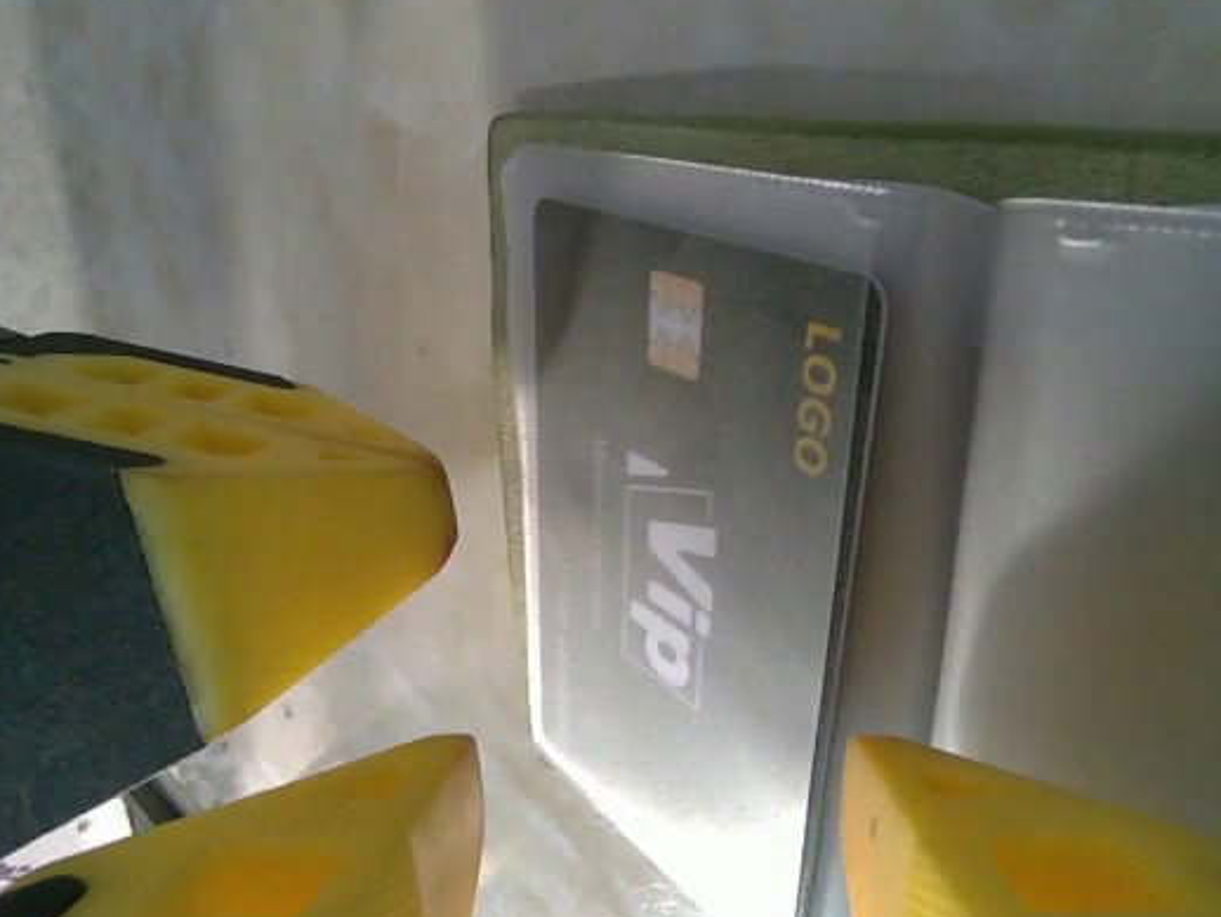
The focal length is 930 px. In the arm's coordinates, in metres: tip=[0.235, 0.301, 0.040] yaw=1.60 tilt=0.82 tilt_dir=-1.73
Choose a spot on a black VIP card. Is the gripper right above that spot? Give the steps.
Black VIP card: pixel (708, 368)
Going straight down, the gripper lands at: (778, 708)
Error right in the picture ~ -0.011 m
Error up in the picture ~ 0.037 m
Picture right, in the arm's axes = (cos(yaw), sin(yaw)) = (cos(1.60), sin(1.60)) = (-0.029, 1.000)
Picture up, in the arm's axes = (-sin(yaw), cos(yaw)) = (-1.000, -0.029)
Move = error right * picture right + error up * picture up = -0.011 * (-0.029, 1.000) + 0.037 * (-1.000, -0.029) = (-0.037, -0.012) m
New position = tip + move = (0.235, 0.301) + (-0.037, -0.012) = (0.198, 0.289) m
Length of the move = sqrt((-0.037)**2 + (-0.012)**2) = 0.039 m
Lined up (within 0.02 m)? 0.039 >= 0.02, so no
